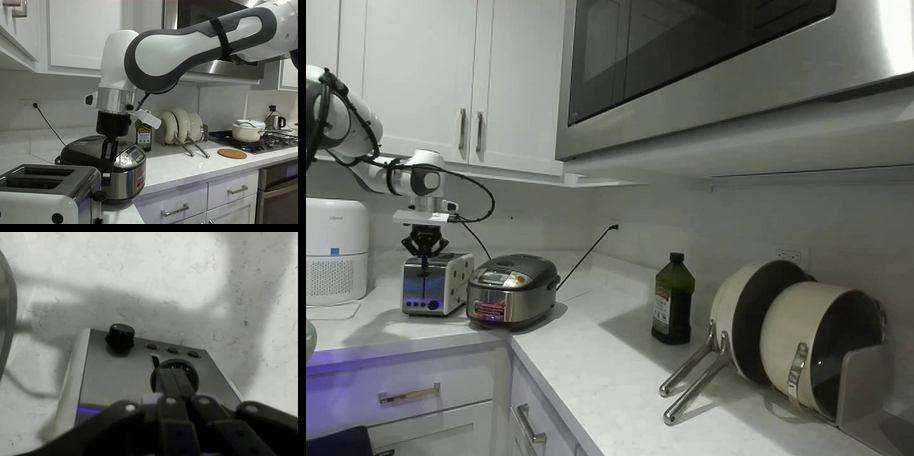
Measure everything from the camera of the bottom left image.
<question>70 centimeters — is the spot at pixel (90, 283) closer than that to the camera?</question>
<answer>yep</answer>
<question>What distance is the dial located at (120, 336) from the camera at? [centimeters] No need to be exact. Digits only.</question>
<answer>28</answer>
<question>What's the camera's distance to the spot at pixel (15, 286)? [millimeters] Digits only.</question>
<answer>301</answer>
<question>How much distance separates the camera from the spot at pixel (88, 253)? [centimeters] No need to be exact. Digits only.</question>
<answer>30</answer>
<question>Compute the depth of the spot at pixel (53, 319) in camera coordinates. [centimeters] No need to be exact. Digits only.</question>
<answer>32</answer>
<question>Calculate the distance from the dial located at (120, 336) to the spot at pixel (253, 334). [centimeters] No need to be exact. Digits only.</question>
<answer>17</answer>
